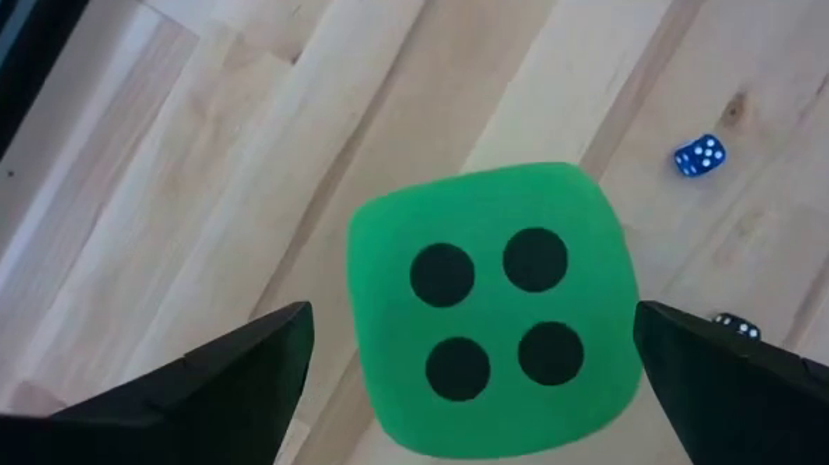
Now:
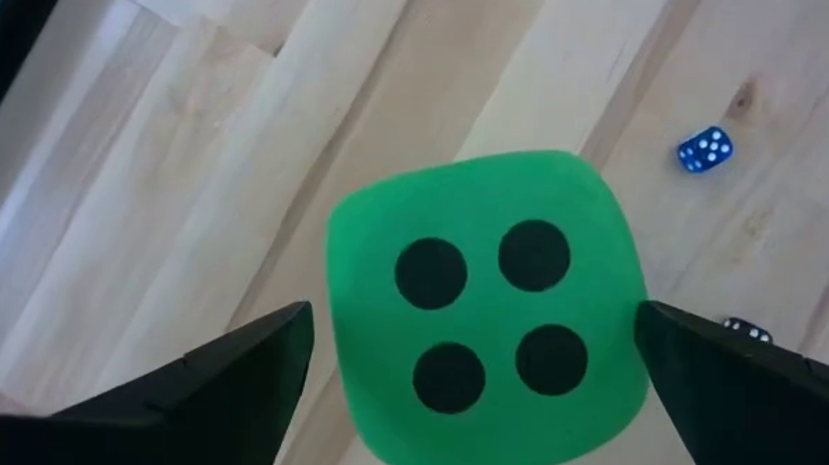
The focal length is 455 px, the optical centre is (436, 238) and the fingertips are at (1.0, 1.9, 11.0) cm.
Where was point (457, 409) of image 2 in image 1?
[465, 397]
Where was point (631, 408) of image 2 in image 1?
[623, 398]
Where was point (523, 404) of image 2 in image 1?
[524, 393]
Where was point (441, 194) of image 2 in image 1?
[457, 205]
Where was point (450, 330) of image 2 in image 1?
[459, 326]
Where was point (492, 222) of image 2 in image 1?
[498, 229]
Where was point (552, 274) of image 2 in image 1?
[552, 276]
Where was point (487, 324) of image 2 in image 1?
[492, 321]
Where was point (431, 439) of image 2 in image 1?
[441, 423]
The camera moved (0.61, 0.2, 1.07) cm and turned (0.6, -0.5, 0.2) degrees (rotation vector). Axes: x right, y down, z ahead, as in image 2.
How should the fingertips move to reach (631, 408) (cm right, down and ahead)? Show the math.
Match in image 1: (623, 398)
Lens distortion: small
With the camera's turn undone = (623, 398) rotated by (-0.6, 0.5, -0.2) degrees = (629, 403)
Disparity in y = 403 - 408 = -5 px, too small to triangulate
Depth by eye ≈ 10.8 cm
Right of the camera = (x - centre x) × depth / focal length = (631 - 436) × 10.8 / 455 = 4.6 cm
Down from the camera = (y - centre y) × depth / focal length = (408 - 238) × 10.8 / 455 = 4.0 cm
From the fingertips = (right, down, depth) - fingertips = (4.6, 4.0, 10.8) - (1.0, 1.9, 11.0) = (3.6, 2.1, -0.2) cm
Between the fingers? no
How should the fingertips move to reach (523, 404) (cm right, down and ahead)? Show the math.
Match in image 1: (524, 393)
Lens distortion: small
With the camera's turn undone = (524, 393) rotated by (-0.6, 0.5, -0.2) degrees = (529, 398)
Disparity in x = 529 - 523 = 6 px, too small to triangulate
Depth by eye ≈ 10.7 cm
Right of the camera = (x - centre x) × depth / focal length = (523 - 436) × 10.7 / 455 = 2.0 cm
Down from the camera = (y - centre y) × depth / focal length = (404 - 238) × 10.7 / 455 = 3.9 cm
From the fingertips = (right, down, depth) - fingertips = (2.0, 3.9, 10.7) - (1.0, 1.9, 11.0) = (1.0, 2.0, -0.3) cm
Between the fingers? no
